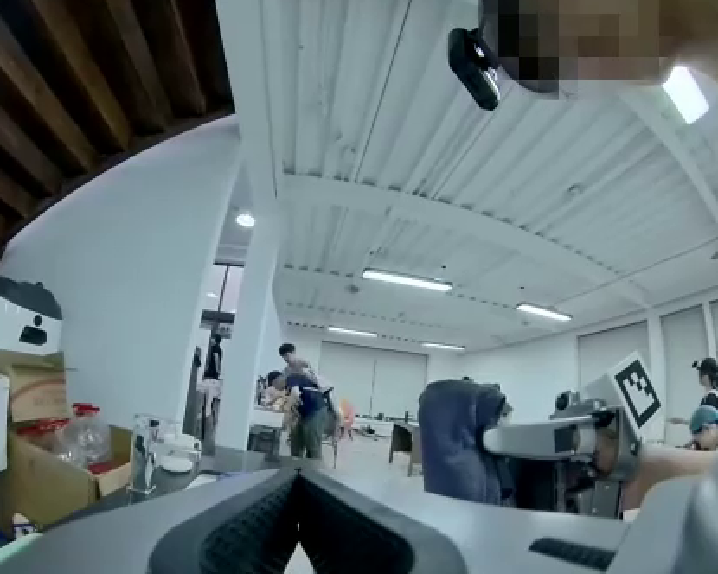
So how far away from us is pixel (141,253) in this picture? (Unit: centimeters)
114.4 centimeters
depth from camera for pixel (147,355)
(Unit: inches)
38.5 inches
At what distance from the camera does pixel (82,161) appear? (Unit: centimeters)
100.3 centimeters
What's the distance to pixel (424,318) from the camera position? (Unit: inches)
191.3 inches
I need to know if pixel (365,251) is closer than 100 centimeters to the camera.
nope
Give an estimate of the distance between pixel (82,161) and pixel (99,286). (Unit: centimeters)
82.7 centimeters
